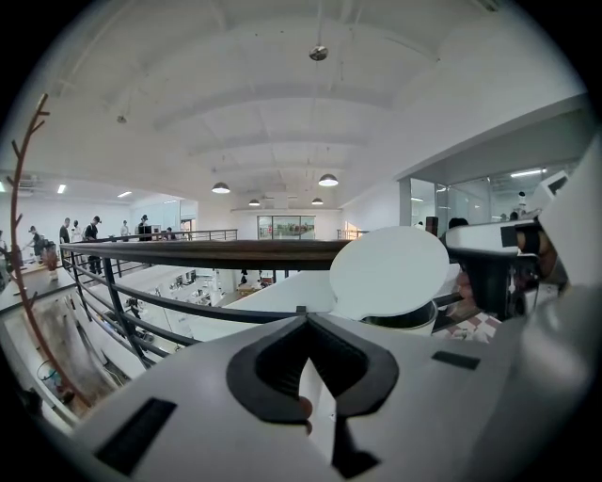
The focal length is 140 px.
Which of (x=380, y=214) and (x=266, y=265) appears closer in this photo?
(x=266, y=265)

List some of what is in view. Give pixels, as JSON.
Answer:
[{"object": "lid", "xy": [389, 274]}]

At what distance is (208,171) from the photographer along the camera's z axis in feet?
13.658

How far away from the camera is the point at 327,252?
346 millimetres

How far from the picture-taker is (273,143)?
137.39 inches

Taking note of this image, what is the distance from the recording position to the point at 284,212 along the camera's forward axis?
20.092ft

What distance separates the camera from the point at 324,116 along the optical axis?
8.438 ft

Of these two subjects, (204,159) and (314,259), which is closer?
(314,259)

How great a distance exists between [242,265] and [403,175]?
331.1cm

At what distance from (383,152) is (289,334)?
3.888 meters

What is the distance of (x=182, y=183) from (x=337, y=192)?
5745 millimetres

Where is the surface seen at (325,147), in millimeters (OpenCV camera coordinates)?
(657, -2825, 3641)

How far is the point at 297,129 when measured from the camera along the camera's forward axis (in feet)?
9.894

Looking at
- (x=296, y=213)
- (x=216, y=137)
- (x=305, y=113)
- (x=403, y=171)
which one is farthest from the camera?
(x=296, y=213)

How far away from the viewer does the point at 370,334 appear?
0.068 m

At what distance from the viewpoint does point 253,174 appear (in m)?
4.905

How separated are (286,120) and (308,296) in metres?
3.785

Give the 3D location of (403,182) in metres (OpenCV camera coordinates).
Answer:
(2.273, -1.403, 2.665)
